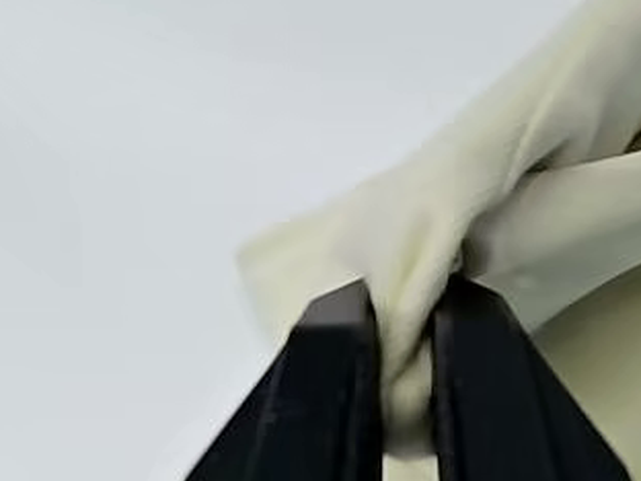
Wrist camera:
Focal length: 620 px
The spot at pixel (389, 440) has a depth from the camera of eight centimetres.
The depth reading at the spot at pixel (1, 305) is twenty-one centimetres.
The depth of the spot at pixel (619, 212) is nine centimetres.
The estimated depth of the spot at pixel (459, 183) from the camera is nine centimetres.
